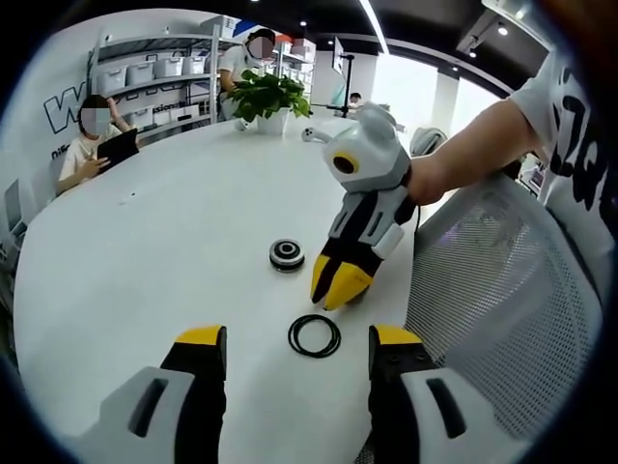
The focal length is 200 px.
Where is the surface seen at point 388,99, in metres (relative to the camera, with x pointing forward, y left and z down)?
(3.911, -2.009, -3.337)

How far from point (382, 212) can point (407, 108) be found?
531.2 centimetres

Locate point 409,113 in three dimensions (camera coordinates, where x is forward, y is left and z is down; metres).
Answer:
(3.863, -2.505, -2.953)

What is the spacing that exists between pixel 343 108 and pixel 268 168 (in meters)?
1.789

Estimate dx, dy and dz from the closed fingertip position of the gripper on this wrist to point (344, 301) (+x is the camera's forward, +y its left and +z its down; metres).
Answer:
(0.060, -0.030, 0.001)

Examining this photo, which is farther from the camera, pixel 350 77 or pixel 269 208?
pixel 350 77

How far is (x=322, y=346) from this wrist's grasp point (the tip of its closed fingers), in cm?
7.6

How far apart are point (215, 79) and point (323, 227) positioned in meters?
2.479

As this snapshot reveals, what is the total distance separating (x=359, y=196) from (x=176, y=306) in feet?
0.783

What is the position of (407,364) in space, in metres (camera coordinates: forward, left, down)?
(0.066, -0.043, 0.055)

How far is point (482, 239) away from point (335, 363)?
238 millimetres

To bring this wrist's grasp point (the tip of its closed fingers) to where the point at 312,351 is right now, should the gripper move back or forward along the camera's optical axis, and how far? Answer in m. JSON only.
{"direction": "forward", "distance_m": 0.054}

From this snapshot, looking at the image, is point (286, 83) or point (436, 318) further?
point (286, 83)

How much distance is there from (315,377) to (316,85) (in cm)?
540.8

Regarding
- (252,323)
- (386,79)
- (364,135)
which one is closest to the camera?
(364,135)

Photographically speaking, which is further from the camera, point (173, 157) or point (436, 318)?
point (173, 157)

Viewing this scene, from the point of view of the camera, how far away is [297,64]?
317.6cm

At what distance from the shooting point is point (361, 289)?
0.571ft

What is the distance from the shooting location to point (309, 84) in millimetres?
3575

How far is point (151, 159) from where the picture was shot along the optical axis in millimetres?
547

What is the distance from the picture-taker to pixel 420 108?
3670 mm

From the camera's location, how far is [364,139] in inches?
6.45

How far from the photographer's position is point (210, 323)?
0.583 ft

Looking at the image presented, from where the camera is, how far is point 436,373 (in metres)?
0.053

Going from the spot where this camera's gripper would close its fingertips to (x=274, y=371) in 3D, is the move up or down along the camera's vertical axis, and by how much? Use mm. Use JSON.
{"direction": "down", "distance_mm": 62}

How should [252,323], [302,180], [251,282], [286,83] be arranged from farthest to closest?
[286,83]
[302,180]
[251,282]
[252,323]

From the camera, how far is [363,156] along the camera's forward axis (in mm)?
168
